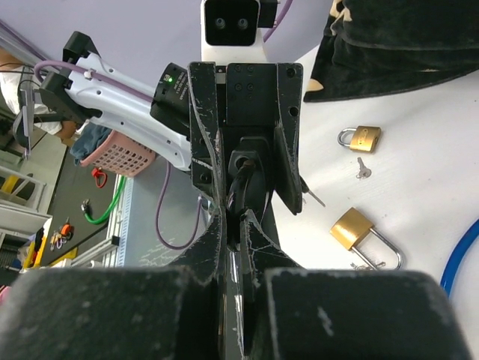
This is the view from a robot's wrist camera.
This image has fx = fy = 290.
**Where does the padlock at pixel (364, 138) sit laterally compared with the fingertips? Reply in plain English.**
To be in line with the padlock at pixel (364, 138), the fingertips should slide 22.2 cm right.

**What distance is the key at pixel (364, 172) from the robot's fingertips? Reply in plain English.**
Measured from the fingertips, the key at pixel (364, 172) is 41.4 cm away.

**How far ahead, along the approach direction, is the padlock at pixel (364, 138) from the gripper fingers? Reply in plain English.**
The approach-axis offset between the TCP and the padlock at pixel (364, 138) is 29.7 cm.

